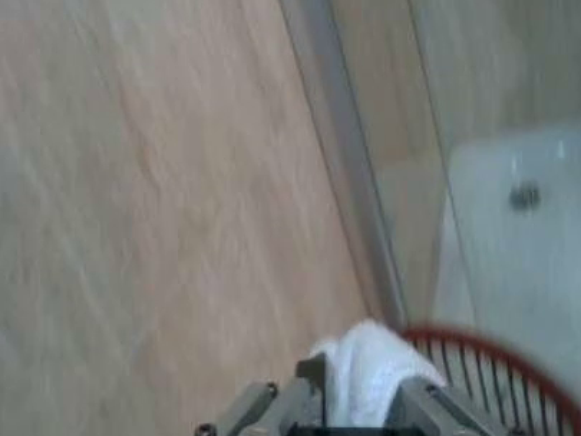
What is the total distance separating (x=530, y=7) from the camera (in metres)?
0.435

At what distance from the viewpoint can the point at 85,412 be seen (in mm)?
250

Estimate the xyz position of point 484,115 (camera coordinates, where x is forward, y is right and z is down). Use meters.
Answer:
(0.484, 0.206, -0.082)

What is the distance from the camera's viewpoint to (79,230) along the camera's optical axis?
0.258 m

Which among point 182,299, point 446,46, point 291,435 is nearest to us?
point 291,435

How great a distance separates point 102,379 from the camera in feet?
0.859

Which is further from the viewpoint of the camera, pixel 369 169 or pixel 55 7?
pixel 369 169

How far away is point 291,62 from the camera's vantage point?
497mm

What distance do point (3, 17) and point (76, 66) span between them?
0.040 meters

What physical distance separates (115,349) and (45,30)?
0.437 feet

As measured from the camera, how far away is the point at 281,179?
0.456 meters

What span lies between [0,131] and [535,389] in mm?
384

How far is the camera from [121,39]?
296 mm

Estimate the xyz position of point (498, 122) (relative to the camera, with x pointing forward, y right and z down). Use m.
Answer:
(0.482, 0.221, -0.076)

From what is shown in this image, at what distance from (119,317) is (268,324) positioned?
0.161 m

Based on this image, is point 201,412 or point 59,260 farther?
point 201,412

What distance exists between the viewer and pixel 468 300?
56.8 centimetres

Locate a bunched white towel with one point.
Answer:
(366, 370)
